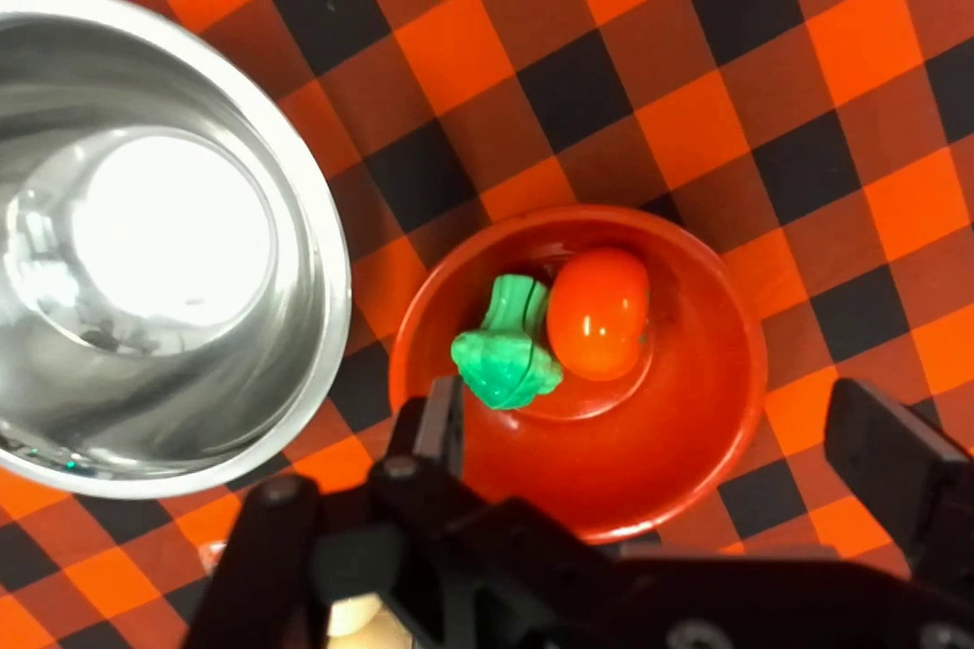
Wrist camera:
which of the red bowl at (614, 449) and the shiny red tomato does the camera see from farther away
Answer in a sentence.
From the camera's viewpoint, the farther of the red bowl at (614, 449) and the shiny red tomato is the red bowl.
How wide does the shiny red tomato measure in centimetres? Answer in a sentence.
The span of the shiny red tomato from edge to edge is 4 cm.
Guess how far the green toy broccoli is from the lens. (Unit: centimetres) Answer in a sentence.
The green toy broccoli appears at a camera distance of 29 cm.
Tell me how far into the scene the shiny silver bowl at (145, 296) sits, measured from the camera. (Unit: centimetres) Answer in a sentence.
The camera is separated from the shiny silver bowl at (145, 296) by 32 cm.
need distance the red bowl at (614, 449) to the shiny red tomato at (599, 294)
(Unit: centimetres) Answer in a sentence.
The actual distance between the red bowl at (614, 449) and the shiny red tomato at (599, 294) is close to 10 cm.
